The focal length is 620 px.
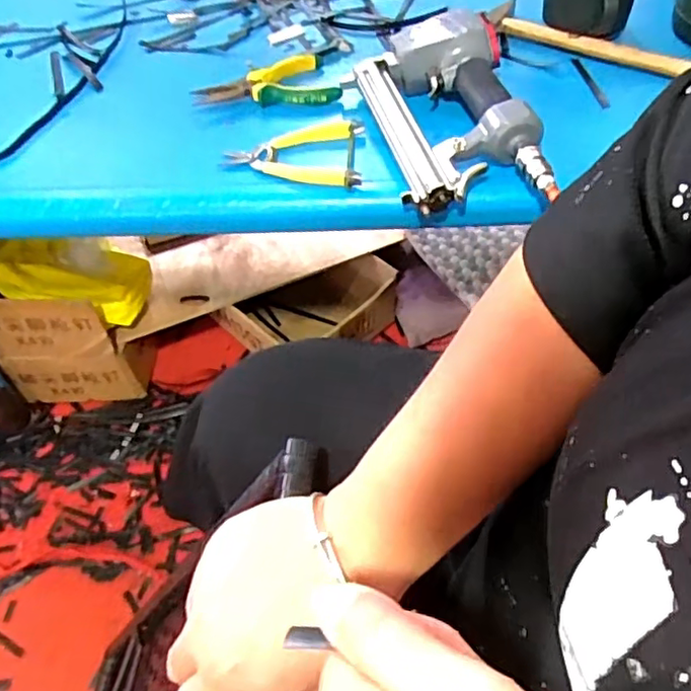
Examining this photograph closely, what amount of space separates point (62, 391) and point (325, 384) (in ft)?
2.43

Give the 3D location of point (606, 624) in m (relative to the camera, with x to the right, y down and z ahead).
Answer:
(0.083, 0.088, 0.195)

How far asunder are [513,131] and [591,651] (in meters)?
0.45

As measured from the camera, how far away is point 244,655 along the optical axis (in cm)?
27.4

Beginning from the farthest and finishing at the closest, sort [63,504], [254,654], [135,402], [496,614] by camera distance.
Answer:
[135,402] → [63,504] → [496,614] → [254,654]

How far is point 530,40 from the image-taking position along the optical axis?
724mm

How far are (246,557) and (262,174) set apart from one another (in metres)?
0.39

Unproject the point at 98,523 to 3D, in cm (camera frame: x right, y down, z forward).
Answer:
(-34.9, 25.3, 93.9)

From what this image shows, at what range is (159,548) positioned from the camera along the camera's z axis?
0.89 m

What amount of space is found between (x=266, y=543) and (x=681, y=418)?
191 millimetres

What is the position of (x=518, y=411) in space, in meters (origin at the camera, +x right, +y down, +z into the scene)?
(0.082, 0.031, 0.291)

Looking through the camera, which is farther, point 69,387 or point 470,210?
point 69,387

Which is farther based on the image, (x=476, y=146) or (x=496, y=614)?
(x=476, y=146)

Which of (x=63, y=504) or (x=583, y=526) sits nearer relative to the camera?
(x=583, y=526)

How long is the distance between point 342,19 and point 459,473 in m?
0.69

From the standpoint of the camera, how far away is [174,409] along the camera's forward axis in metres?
1.02

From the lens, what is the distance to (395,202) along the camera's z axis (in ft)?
1.86

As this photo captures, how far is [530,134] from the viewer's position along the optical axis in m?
0.54

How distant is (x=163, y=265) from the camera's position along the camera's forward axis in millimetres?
1034

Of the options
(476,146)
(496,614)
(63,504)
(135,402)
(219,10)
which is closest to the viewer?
(496,614)

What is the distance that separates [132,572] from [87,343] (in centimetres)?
32.6

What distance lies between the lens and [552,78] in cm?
67.9

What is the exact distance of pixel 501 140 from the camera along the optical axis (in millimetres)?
546
